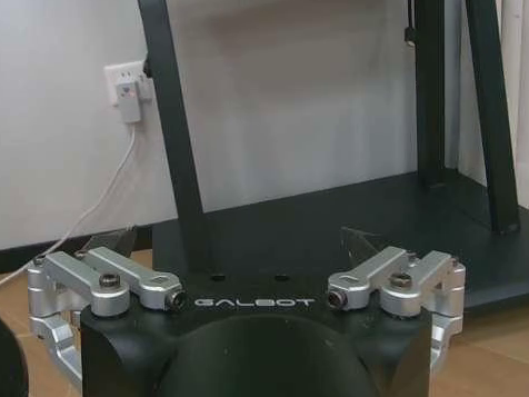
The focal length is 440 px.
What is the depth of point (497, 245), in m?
0.702
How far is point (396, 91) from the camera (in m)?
0.974
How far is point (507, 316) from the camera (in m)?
0.668
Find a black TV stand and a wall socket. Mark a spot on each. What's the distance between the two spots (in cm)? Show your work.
Black TV stand: pixel (520, 258), depth ~ 66.1 cm
Wall socket: pixel (120, 72), depth ~ 90.0 cm
Offset in the image plane ~ 74.0 cm
Depth offset = 90.0 - 66.1 = 23.9 cm
Total distance = sqrt(offset in the image plane**2 + depth offset**2) = sqrt(74.0**2 + 23.9**2) = 77.8 cm
